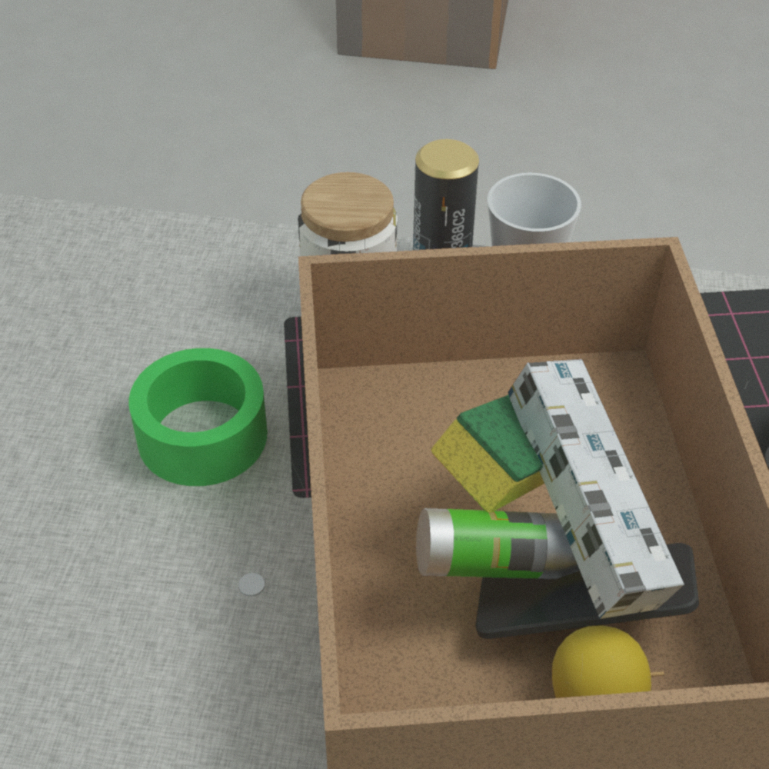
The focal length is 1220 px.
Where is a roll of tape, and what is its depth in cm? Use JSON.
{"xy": [192, 385], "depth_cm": 99.1}
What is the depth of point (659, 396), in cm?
100.7
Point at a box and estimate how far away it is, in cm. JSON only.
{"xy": [594, 490], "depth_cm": 78.2}
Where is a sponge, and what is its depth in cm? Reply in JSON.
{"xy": [490, 454], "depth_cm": 80.2}
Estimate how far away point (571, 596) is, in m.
0.823
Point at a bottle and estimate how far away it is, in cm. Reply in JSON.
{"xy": [493, 544], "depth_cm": 79.7}
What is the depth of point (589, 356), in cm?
103.9
